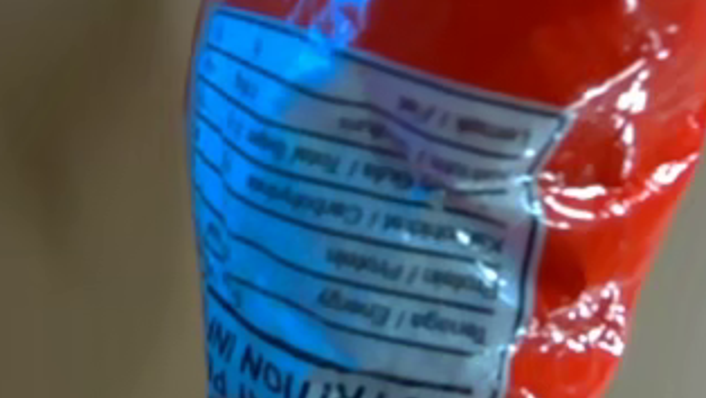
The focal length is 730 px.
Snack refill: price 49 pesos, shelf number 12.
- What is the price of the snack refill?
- The snack refill's price is 49 pesos.
- I need to know which of pixel (702, 293) and pixel (261, 194) is farther from the camera.
- Pixel (702, 293)
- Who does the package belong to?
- I can't tell from the photo who owns it.
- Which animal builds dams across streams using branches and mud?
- The beaver
- what is distance of the red pouch @ (417, 183) to the camera
(Unit: centimeters) A rough figure will do.
- Around 6 cm
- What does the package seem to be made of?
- It seems to be made of thin, glossy plastic.
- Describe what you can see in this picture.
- A shiny, crinkled package is held close to the camera, with a nutrition table printed on it upside down. Bright blue light falls across part of the table, and the background is a plain, blurry brownish grey.
- Guess how far pixel (417, 288) is from the lens. (Unit: centimeters) A rough figure will do.
- Around 7 cm
- Straight-line distance, the red pouch @ (417, 183) to pixel (702, 293)? (Unit: centimeters) A rough figure will do.
- Around 19 cm
